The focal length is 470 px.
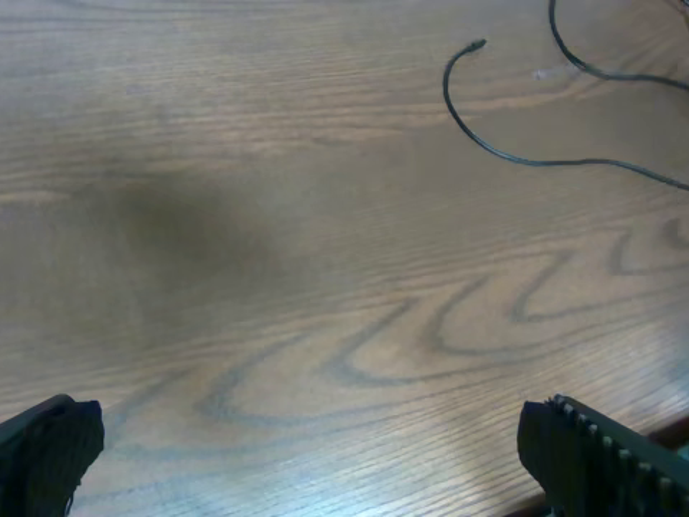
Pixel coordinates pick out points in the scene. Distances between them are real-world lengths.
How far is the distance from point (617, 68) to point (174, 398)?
2.227ft

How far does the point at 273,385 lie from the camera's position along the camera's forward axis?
398 mm

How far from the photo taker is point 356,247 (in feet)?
1.512

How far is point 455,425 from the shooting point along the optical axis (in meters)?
0.425

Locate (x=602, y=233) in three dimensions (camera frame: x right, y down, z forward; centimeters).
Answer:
(28.7, -2.8, 53.9)

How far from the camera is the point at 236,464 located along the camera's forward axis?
0.370 meters

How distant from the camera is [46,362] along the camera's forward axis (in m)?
0.360

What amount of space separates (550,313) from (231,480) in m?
0.344

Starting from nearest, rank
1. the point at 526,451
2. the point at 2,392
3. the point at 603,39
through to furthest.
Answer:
the point at 526,451
the point at 2,392
the point at 603,39

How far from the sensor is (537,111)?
582 millimetres

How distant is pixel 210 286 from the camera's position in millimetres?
413

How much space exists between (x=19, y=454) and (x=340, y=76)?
521 mm

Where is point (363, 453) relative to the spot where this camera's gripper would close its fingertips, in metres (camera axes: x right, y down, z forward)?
(0.023, 0.132, 0.303)

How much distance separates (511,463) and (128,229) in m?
0.405

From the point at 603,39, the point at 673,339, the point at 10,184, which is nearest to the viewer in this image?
the point at 10,184

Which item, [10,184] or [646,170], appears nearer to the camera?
[10,184]

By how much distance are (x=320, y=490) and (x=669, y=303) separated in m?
0.424

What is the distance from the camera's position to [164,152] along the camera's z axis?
1.464 feet

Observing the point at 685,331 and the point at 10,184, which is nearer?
the point at 10,184

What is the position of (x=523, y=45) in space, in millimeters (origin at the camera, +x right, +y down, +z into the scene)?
(230, -276, 616)

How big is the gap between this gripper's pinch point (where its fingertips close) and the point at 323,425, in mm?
321

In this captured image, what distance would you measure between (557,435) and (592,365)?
453 mm

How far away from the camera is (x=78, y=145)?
16.85 inches

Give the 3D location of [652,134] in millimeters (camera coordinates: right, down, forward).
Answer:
(388, -158, 613)

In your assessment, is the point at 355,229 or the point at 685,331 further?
the point at 685,331

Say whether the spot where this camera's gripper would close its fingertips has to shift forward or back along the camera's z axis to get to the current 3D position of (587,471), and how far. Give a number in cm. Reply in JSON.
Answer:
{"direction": "back", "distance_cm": 1.8}

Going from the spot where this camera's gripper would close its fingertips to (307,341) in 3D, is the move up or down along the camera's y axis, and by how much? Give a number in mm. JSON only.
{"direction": "down", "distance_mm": 40}
